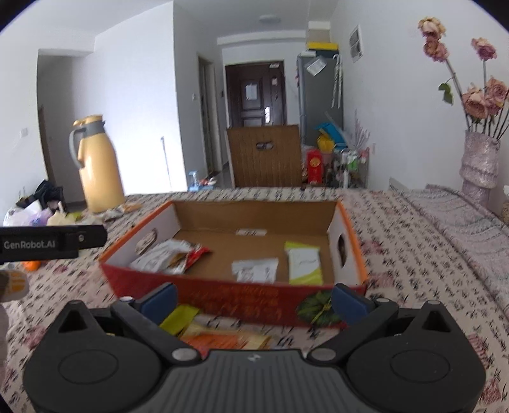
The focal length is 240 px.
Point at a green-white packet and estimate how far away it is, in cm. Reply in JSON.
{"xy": [304, 262], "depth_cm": 32.4}
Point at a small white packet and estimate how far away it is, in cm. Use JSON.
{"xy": [256, 270], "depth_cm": 31.6}
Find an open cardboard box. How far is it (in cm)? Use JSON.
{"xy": [345, 222], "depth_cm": 32.8}
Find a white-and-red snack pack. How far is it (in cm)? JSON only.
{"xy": [165, 259], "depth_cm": 30.7}
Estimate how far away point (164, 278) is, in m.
0.241
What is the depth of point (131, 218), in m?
0.573
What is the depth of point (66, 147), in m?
2.741
